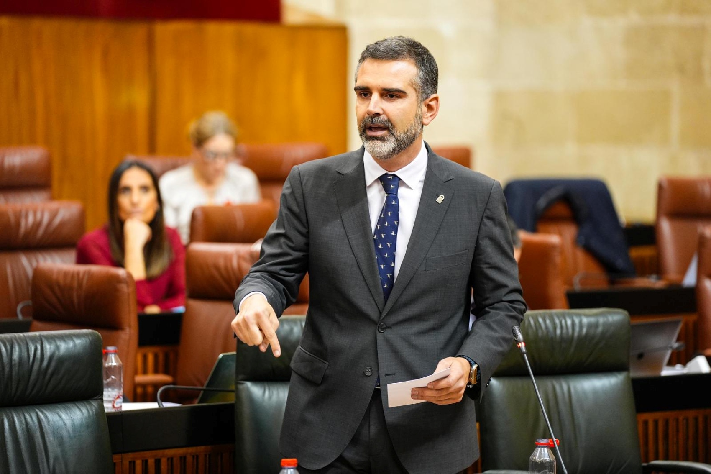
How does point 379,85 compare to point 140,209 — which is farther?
point 140,209

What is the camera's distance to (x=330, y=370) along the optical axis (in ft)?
11.9

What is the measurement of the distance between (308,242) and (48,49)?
8.66 m

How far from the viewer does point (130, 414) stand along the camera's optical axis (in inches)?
186

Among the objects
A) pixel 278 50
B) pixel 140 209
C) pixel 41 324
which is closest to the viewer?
pixel 41 324

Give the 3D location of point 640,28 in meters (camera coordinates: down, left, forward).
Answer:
(-1.59, -2.17, 13.62)

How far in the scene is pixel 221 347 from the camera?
22.2ft

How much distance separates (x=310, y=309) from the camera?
3.74 meters

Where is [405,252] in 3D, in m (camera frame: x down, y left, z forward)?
(0.03, -0.10, 3.60)

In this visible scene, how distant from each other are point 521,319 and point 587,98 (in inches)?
424

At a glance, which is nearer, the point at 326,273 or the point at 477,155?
the point at 326,273

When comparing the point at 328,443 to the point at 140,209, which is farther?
the point at 140,209

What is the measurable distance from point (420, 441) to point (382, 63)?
2.50 feet

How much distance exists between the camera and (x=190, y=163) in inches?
421

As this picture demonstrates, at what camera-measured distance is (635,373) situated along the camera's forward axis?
5945 millimetres

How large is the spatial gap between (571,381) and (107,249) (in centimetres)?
342

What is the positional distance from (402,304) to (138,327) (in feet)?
11.0

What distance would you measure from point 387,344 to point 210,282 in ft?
10.9

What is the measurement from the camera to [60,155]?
40.3 ft

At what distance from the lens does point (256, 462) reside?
4727 millimetres

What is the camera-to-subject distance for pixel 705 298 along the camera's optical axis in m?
7.39

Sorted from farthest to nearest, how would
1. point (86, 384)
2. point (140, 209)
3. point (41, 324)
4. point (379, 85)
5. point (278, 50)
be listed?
point (278, 50)
point (140, 209)
point (41, 324)
point (86, 384)
point (379, 85)

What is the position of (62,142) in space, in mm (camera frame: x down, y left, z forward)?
(-648, 2010, 12250)
